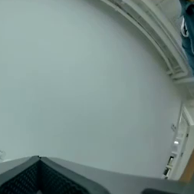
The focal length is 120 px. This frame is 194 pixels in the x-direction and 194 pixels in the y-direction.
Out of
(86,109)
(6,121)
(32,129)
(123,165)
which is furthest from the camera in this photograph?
(123,165)

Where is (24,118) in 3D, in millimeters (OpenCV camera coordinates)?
(-555, 178, 778)

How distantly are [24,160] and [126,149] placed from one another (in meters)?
1.49

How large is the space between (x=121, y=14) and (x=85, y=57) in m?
1.05

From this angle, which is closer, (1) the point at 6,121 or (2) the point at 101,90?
(1) the point at 6,121

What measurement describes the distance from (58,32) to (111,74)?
0.71 meters

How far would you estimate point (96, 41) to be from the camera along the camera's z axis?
129.2 centimetres

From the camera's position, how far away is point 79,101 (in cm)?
108.2

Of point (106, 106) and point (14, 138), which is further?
point (106, 106)

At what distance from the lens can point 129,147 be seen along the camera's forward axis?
144.0 cm

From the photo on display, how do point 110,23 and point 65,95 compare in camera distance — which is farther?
point 110,23

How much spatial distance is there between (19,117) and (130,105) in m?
1.23

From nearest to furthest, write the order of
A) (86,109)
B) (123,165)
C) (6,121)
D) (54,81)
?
(6,121), (54,81), (86,109), (123,165)

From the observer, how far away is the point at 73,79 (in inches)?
41.99

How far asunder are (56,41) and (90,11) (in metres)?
0.69

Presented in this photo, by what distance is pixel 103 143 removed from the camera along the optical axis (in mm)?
1209

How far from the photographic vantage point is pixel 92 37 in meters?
1.27

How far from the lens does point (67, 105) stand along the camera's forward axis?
100.7 cm

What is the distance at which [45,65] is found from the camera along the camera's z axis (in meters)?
0.92

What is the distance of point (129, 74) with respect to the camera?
1.53m

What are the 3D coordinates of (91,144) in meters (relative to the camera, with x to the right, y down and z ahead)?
(-0.028, 0.455, 1.123)

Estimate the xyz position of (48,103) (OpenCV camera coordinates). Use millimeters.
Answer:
(-390, 58, 909)

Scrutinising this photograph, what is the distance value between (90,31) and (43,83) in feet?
2.69
